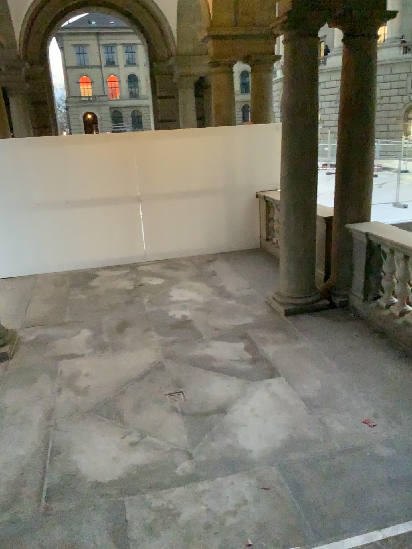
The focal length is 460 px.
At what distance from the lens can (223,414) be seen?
11.7 ft

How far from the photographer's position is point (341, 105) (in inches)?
194

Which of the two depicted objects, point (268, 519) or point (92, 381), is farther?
point (92, 381)

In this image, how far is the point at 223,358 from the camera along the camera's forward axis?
4.43 m

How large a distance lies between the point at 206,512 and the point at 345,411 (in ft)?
4.56

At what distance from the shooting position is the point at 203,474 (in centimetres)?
295

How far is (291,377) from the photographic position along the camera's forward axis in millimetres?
3996

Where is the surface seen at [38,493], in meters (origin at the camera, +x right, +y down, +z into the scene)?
(-1.05, 1.42, 2.87)

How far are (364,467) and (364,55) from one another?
13.1 feet

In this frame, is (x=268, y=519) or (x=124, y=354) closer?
(x=268, y=519)

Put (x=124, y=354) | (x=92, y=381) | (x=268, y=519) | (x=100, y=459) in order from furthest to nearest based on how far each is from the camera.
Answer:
(x=124, y=354) > (x=92, y=381) > (x=100, y=459) > (x=268, y=519)

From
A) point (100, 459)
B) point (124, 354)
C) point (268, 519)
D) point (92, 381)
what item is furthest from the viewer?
point (124, 354)

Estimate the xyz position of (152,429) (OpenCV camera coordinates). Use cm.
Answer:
(-40, 121, 343)

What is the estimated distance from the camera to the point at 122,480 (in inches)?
116

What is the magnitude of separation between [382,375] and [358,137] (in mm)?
2552

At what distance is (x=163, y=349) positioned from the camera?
4676mm

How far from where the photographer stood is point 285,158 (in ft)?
16.2

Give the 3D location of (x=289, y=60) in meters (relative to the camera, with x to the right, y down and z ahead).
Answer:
(0.87, -2.15, 4.68)

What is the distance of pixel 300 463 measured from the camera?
2990 mm

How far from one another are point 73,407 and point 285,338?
2.19 meters

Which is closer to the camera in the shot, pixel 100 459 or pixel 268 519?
pixel 268 519

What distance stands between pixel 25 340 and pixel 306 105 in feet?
12.9

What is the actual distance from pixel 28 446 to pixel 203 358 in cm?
176
